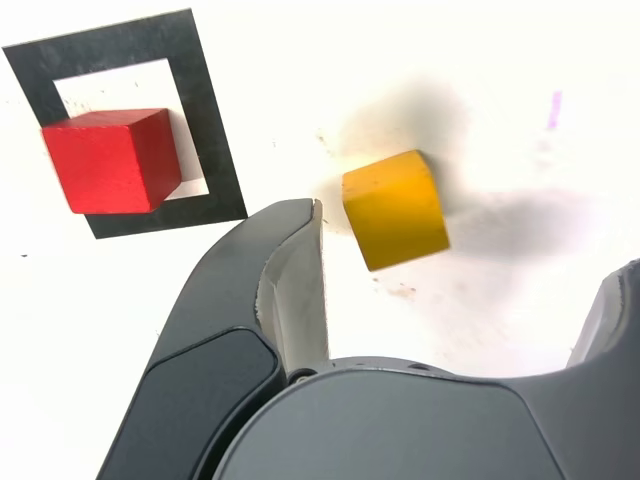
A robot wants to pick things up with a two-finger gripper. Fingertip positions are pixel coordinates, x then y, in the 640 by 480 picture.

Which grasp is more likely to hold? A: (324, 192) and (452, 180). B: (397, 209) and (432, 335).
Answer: A

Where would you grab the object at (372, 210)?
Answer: [[331, 218], [453, 176]]

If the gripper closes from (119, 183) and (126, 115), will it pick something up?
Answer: No

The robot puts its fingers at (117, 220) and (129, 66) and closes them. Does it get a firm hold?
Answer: Yes

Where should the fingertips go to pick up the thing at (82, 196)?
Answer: [[73, 100], [183, 200]]

